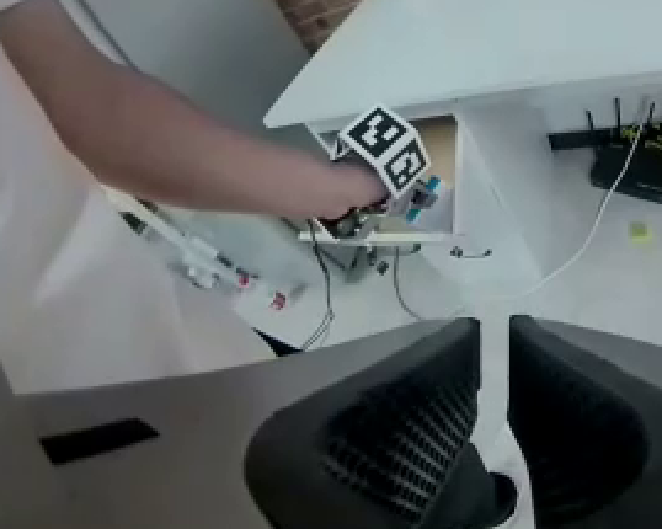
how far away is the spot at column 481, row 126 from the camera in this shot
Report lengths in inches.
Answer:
23.9 in
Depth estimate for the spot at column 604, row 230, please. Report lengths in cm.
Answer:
98.8 cm
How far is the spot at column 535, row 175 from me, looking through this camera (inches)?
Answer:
37.5 in
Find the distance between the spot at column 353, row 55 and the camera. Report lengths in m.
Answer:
0.700 m
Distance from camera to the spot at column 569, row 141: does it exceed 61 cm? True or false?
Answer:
true
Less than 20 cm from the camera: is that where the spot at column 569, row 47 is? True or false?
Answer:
false
